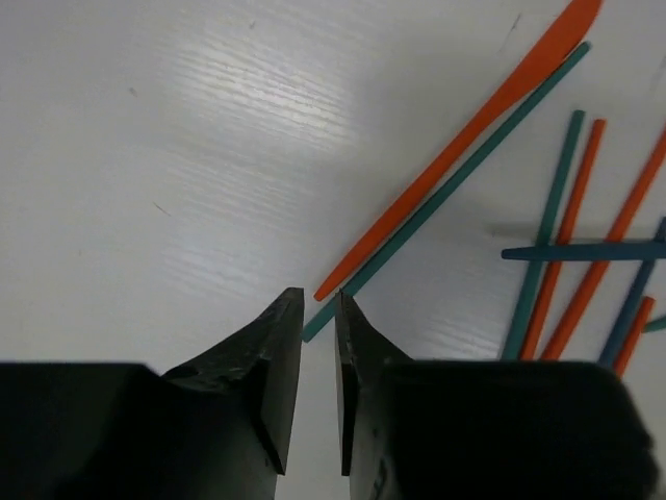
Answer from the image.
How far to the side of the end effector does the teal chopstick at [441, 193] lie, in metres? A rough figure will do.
0.06 metres right
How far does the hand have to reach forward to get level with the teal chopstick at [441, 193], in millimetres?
63 millimetres
